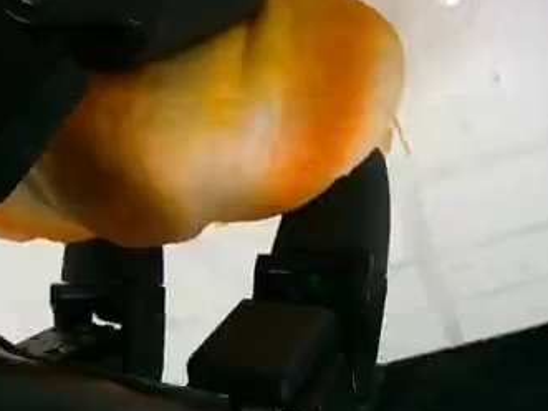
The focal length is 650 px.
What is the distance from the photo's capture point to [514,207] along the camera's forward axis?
28.3cm

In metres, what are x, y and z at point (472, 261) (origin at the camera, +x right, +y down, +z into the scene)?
(0.102, 0.029, 0.333)

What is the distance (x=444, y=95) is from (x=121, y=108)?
0.135 meters

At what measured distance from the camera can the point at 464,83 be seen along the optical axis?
0.198m

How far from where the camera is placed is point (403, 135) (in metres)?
0.219

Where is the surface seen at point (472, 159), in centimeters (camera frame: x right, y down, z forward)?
(7.3, -1.7, 24.1)

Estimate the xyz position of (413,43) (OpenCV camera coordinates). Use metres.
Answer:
(0.038, -0.043, 0.180)

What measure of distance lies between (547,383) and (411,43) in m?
0.626

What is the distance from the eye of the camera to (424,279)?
13.55 inches

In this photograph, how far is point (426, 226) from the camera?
0.285m

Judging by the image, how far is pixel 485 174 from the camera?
0.251 meters

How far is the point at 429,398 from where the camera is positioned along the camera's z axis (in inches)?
27.46

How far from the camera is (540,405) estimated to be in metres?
0.690

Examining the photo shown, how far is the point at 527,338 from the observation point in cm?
70.3
